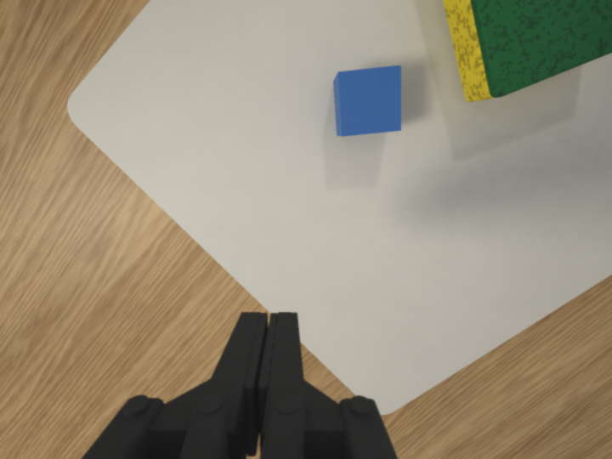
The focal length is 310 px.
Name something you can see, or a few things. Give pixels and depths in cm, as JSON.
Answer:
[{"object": "cube", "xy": [368, 100], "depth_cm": 15.3}]

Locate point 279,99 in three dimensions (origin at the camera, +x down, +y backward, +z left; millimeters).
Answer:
(-75, -181, 15)

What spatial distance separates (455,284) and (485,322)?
40mm

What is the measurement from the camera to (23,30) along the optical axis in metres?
0.171

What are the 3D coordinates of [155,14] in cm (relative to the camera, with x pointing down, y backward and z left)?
(-11.6, -16.8, 8.0)

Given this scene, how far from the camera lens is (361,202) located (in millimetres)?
199

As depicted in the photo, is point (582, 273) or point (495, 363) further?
point (495, 363)

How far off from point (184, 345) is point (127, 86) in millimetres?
176

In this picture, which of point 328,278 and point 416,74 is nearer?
point 416,74

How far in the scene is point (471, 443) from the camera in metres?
0.260

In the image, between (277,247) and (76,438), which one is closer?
(277,247)

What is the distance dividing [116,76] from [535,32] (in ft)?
0.703

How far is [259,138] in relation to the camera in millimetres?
187

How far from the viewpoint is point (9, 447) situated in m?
0.264

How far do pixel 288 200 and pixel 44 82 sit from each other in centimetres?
15.4

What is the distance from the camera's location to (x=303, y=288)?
21.7cm

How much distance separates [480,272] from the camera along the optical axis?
0.699ft

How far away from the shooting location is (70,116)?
0.604 ft
